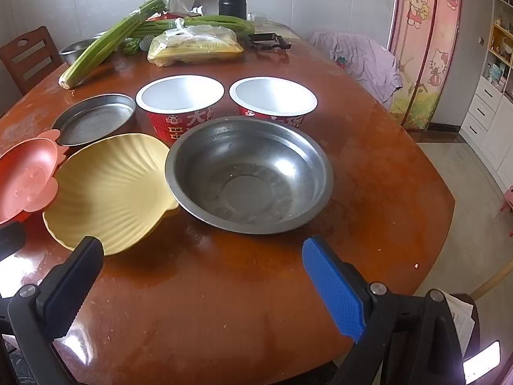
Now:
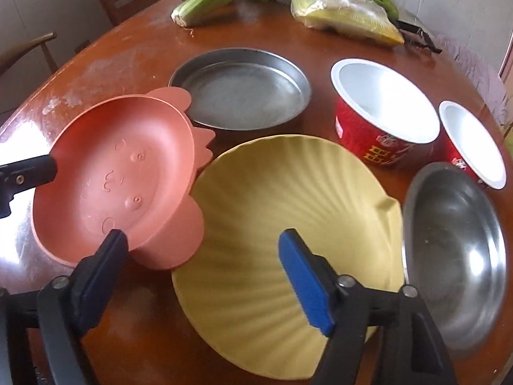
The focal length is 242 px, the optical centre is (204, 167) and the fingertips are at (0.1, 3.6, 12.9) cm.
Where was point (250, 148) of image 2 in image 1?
[88, 149]
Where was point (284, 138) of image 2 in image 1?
[107, 139]
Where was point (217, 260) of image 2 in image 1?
[71, 211]
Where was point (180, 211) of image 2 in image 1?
[47, 185]
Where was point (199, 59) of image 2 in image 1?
[71, 110]
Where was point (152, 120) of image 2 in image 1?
[40, 151]
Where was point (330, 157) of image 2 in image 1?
[138, 143]
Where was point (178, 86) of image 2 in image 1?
[55, 128]
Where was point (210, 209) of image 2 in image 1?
[66, 186]
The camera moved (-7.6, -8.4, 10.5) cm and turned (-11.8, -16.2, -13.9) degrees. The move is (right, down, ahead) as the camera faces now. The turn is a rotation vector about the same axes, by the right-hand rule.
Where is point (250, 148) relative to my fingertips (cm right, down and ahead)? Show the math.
Match in image 1: (88, 149)
Lens distortion: too large to triangulate
Depth by eye ≈ 16.4 cm
Right of the camera = (x − centre x) × depth / focal length = (250 − 204) × 16.4 / 242 = 3.1 cm
Down from the camera = (y − centre y) × depth / focal length = (148 − 167) × 16.4 / 242 = -1.3 cm
From the fingertips = (right, down, depth) − fingertips = (3.1, -1.3, 16.4) − (0.1, 3.6, 12.9) = (3.0, -4.9, 3.5) cm
If I closed now, would that point be between the fingertips? no
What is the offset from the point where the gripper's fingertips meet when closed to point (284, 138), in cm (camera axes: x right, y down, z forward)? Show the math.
Match in image 1: (107, 139)
Lens distortion: too large to triangulate
Depth by eye ≈ 16.5 cm
Right of the camera ≈ 5.6 cm
Down from the camera ≈ -2.1 cm
From the fingertips = (right, down, depth) − fingertips = (5.6, -2.1, 16.5) − (0.1, 3.6, 12.9) = (5.5, -5.7, 3.6) cm
If I closed now, would that point be between the fingertips? no
